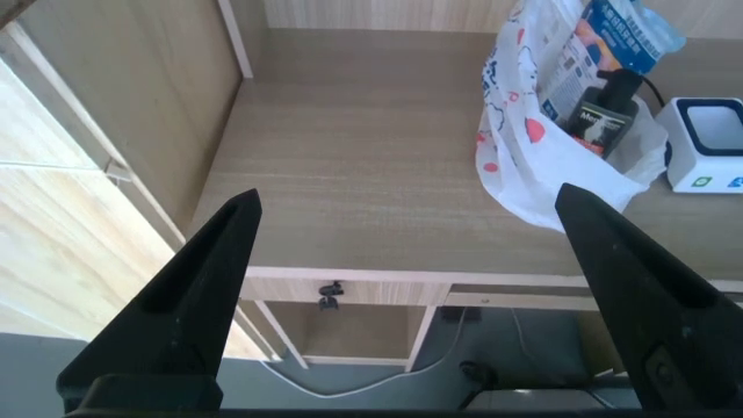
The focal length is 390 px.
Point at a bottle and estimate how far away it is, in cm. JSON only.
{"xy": [601, 117], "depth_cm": 43.4}
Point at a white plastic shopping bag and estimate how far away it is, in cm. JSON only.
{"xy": [529, 158], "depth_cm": 41.8}
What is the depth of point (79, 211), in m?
0.41
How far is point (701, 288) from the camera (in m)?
0.08
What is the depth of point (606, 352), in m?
0.96
